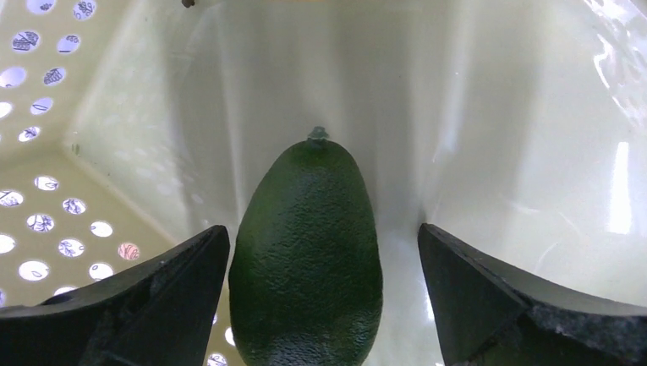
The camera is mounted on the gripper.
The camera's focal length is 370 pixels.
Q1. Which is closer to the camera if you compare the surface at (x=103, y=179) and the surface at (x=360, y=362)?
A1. the surface at (x=360, y=362)

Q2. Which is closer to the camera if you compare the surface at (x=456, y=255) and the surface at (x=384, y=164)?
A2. the surface at (x=456, y=255)

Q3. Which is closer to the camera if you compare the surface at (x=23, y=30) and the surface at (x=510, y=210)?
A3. the surface at (x=23, y=30)

